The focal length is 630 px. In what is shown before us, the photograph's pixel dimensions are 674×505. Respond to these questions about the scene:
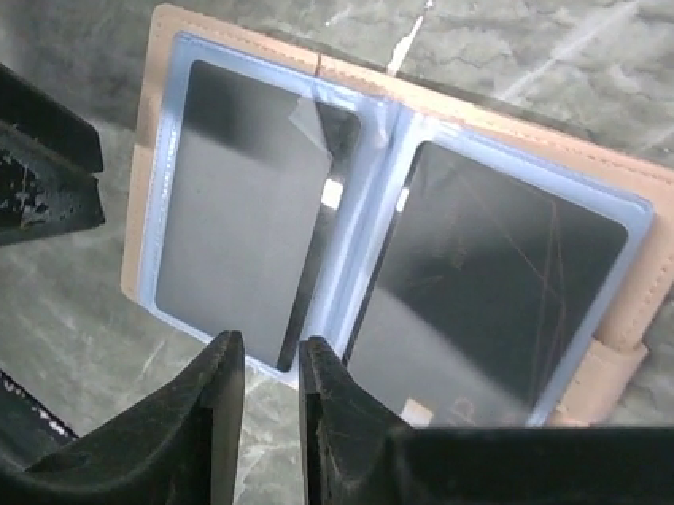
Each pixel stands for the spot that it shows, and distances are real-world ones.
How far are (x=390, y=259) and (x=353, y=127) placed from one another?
0.120 feet

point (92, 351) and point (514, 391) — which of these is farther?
point (92, 351)

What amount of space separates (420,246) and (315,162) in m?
0.04

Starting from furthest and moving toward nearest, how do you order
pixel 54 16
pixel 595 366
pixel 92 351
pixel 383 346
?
pixel 92 351
pixel 54 16
pixel 383 346
pixel 595 366

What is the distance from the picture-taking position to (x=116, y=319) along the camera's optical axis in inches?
9.40

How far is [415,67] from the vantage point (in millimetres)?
164

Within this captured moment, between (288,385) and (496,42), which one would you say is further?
(288,385)

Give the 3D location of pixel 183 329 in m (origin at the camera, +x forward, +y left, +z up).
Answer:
(0.212, 0.053, -0.027)

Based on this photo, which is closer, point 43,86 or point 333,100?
point 333,100

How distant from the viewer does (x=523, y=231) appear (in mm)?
151

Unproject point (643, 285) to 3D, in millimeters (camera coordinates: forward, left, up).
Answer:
(151, -72, -8)

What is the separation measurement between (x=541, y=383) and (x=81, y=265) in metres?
0.17

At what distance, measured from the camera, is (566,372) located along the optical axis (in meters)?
0.15

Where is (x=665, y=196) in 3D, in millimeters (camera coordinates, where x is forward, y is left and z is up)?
(144, -73, 12)

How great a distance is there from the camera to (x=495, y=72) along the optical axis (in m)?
0.16

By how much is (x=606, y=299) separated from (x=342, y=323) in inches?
2.83

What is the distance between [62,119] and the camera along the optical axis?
0.594 feet

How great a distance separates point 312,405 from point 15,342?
0.23m

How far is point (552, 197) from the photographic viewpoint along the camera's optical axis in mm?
146

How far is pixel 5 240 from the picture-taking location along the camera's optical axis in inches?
5.56

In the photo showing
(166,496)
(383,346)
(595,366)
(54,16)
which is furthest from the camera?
(54,16)

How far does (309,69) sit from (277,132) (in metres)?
0.02

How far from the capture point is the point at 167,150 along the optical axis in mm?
191
